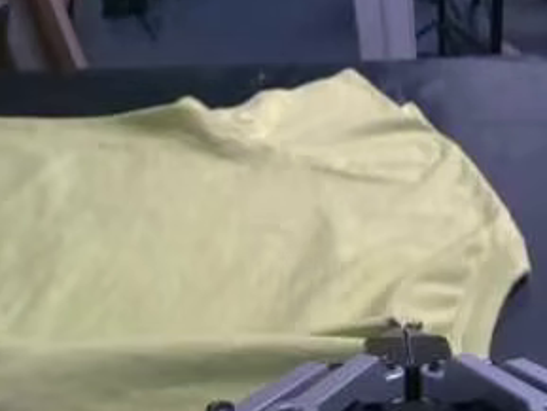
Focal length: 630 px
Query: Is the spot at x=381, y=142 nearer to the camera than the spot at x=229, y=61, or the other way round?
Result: The spot at x=381, y=142
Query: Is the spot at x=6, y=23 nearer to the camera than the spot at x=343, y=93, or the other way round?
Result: The spot at x=343, y=93
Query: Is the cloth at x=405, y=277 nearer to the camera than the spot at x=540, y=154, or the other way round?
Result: The cloth at x=405, y=277
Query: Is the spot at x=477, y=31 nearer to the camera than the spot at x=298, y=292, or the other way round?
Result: The spot at x=298, y=292
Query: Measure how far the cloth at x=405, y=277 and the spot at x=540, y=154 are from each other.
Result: 16.3 cm
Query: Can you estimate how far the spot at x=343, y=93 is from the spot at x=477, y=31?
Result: 250.7 cm
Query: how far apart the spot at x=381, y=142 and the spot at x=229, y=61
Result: 257.6 cm
